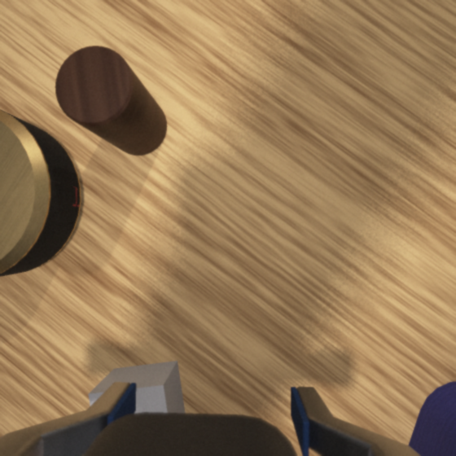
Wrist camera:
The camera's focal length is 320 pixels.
What lateral and vertical jog brings the TCP onto the line toward the cylinder at (x=110, y=100)?
left: 1.5 in, up: 4.9 in

What lateral and vertical jog brings the TCP onto the line toward the spot at pixel (x=296, y=86)?
right: 1.7 in, up: 5.9 in

What lateral and vertical jog brings the TCP onto the line toward the spot at pixel (x=172, y=25)?
left: 1.0 in, up: 7.3 in

Is the spot at pixel (x=345, y=383) at a distance of less than 4 in from the tips of the gripper fingers?
yep

What's the approach distance from the fingertips to the spot at pixel (x=172, y=25)?
about 1.3 in

